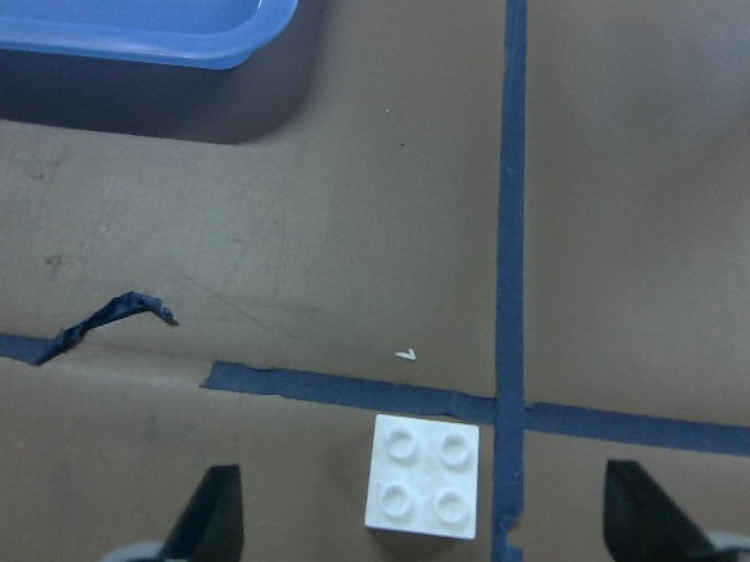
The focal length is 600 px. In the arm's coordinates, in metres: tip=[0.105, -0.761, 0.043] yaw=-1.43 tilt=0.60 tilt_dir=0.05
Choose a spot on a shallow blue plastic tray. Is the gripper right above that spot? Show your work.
Shallow blue plastic tray: at (200, 10)
Where the gripper would land: (412, 487)
Offset right in the picture ≈ -0.089 m
Offset up in the picture ≈ 0.213 m
Picture right, in the arm's axes = (cos(yaw), sin(yaw)) = (cos(-1.43), sin(-1.43)) = (0.140, -0.990)
Picture up, in the arm's axes = (-sin(yaw), cos(yaw)) = (0.990, 0.140)
Move = offset right · picture right + offset up · picture up = -0.089 · (0.140, -0.990) + 0.213 · (0.990, 0.140) = (0.198, 0.118) m
New position = tip + move = (0.105, -0.761) + (0.198, 0.118) = (0.303, -0.643) m
Distance to move = √(0.198² + 0.118²) = 0.230 m
Lined up (within 0.02 m)? 0.230 ≥ 0.02, so no
